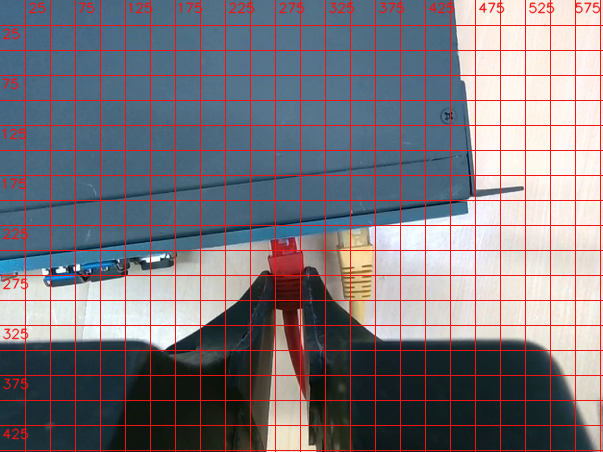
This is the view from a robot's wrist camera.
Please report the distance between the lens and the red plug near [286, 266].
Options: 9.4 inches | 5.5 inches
5.5 inches
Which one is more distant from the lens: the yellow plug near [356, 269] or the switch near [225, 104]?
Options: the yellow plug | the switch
the yellow plug
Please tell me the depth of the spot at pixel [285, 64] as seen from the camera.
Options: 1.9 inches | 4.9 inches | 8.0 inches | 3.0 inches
4.9 inches
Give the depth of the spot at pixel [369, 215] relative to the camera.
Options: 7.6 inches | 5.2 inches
5.2 inches
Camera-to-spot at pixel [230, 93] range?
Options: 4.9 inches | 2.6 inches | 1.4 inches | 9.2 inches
4.9 inches
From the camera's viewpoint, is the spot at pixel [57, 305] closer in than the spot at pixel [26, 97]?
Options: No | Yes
No
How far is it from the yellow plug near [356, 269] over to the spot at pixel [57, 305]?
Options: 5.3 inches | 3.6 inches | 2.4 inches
5.3 inches
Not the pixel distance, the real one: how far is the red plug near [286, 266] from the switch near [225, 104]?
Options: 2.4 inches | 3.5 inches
2.4 inches
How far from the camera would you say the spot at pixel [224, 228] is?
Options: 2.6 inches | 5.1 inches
5.1 inches
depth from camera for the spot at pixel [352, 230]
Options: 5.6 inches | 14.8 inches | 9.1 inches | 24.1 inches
5.6 inches
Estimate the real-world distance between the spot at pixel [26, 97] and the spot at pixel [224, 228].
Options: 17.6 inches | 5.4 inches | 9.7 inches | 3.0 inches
3.0 inches
